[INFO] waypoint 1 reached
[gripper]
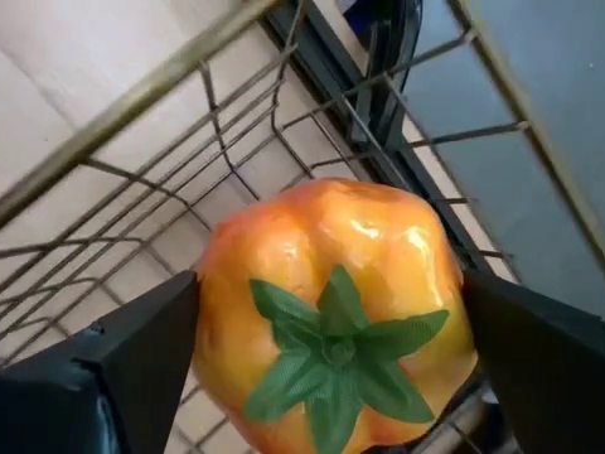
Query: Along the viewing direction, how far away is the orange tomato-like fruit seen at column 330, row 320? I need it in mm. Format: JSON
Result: {"answer_mm": 96}
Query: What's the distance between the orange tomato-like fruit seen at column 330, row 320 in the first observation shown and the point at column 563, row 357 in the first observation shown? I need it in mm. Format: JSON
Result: {"answer_mm": 46}
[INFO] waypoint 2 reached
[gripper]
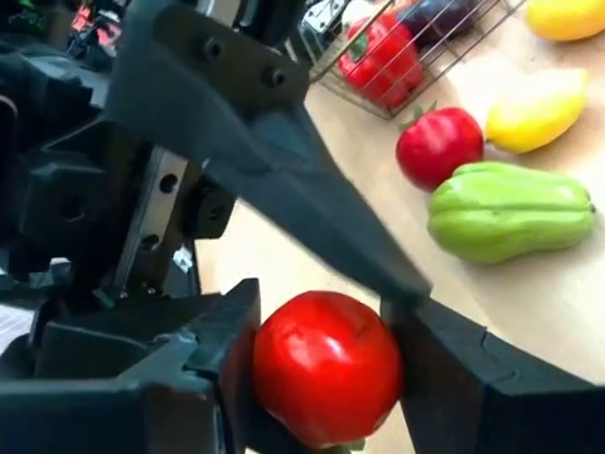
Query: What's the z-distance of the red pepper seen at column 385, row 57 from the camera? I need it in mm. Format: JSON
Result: {"answer_mm": 413}
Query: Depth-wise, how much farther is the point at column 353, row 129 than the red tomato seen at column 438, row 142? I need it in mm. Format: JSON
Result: {"answer_mm": 185}
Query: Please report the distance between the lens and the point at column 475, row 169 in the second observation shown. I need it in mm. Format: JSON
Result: {"answer_mm": 295}
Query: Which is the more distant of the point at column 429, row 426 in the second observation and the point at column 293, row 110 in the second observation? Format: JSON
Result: {"answer": "point at column 293, row 110 in the second observation"}
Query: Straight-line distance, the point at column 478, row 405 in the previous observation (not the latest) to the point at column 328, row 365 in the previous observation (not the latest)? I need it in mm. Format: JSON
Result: {"answer_mm": 200}
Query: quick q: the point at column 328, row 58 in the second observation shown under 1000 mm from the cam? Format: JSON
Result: {"answer": true}
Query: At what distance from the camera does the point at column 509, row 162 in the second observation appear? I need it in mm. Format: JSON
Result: {"answer_mm": 338}
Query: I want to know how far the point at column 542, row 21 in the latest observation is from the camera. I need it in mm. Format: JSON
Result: {"answer_mm": 329}
